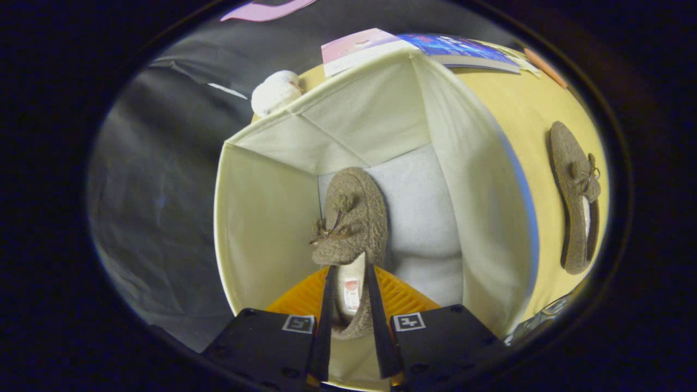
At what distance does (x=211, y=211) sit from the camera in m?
0.44

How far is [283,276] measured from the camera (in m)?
0.17

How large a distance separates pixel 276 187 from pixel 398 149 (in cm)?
14.9

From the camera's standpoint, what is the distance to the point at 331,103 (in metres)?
0.10

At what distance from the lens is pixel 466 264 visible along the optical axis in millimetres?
148

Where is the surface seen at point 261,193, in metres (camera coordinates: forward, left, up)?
(0.174, 0.097, 0.013)

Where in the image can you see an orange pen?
(547,68)

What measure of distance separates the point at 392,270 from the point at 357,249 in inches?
3.07

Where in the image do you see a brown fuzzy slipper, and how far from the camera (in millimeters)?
(351, 218), 175 millimeters

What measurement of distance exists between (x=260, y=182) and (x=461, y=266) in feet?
0.82

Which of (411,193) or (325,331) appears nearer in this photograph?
(325,331)

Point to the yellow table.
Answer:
(523, 120)

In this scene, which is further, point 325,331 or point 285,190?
point 285,190

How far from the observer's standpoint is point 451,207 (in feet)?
0.59

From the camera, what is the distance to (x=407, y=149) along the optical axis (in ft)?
0.64

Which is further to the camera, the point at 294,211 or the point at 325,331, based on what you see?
the point at 294,211

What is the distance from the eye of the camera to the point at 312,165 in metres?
0.21

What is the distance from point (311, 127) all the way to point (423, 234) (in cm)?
17.1

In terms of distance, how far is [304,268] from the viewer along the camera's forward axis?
0.20 metres

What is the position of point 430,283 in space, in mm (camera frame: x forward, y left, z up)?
(179, -93, -110)

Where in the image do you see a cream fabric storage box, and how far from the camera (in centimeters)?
[261,218], 16.8 centimeters
